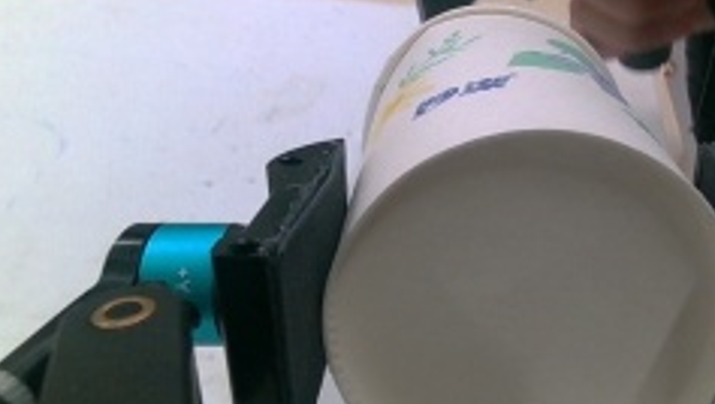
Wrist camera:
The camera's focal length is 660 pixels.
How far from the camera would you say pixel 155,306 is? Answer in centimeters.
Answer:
6.7
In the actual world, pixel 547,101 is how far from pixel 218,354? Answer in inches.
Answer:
7.5
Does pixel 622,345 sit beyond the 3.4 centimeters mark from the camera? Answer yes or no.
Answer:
yes
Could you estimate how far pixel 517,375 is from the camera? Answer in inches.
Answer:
3.2
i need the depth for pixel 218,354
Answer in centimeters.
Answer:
24.3
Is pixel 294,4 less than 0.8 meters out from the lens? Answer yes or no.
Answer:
yes
